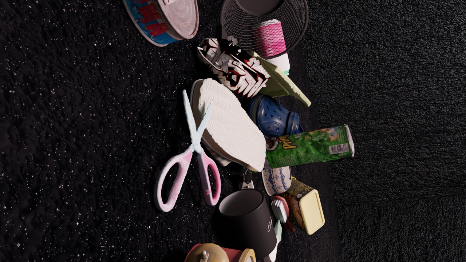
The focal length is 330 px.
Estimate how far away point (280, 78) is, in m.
0.741
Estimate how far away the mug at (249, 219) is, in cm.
55.9
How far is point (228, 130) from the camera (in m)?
0.555
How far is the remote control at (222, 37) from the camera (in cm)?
67.1
